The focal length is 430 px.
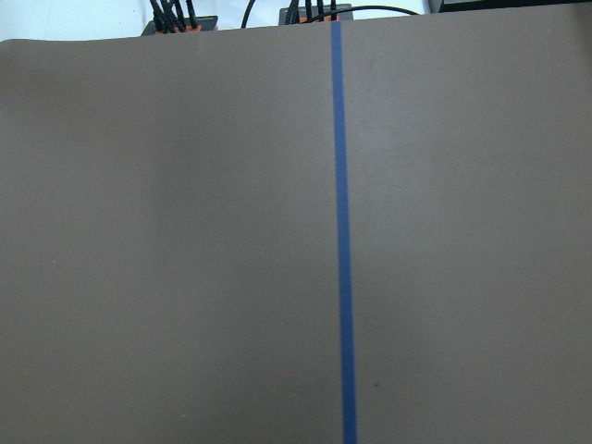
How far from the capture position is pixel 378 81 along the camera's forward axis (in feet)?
1.323

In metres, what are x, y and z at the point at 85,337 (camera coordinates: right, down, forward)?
(-0.170, 0.094, 0.344)

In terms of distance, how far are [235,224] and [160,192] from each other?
76 millimetres

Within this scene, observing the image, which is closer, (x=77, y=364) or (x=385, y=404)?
(x=385, y=404)

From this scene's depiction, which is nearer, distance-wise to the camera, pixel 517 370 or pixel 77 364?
pixel 517 370

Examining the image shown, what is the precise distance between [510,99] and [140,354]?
0.388 m

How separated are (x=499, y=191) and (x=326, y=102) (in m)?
0.171

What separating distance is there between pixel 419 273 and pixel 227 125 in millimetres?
217

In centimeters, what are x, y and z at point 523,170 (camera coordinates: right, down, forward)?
(19.5, -4.3, 36.6)

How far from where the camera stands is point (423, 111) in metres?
0.390

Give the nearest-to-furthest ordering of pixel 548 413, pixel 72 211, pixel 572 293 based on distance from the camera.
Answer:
pixel 548 413
pixel 572 293
pixel 72 211

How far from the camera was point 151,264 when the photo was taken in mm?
360

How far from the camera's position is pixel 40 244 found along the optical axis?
0.372 meters

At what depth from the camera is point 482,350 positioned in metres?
0.322

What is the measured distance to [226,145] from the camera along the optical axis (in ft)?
1.286

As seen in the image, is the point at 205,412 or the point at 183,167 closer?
the point at 205,412

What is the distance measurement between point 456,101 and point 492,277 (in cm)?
16.3

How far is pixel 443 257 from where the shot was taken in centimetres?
34.6

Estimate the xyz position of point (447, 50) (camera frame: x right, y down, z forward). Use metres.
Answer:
(0.145, -0.163, 0.410)

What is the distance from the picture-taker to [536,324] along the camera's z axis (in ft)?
1.068

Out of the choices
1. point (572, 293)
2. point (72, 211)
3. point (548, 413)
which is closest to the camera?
point (548, 413)

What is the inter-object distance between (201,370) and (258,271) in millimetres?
88

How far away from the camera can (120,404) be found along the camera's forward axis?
12.81 inches
